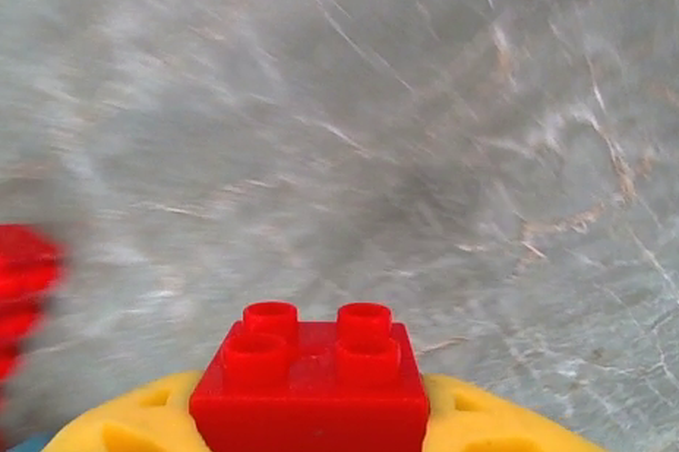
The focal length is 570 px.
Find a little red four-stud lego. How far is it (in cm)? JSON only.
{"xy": [310, 410], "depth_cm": 7.0}
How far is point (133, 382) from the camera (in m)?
0.181
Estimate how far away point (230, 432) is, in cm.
7.2
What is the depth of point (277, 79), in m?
0.175
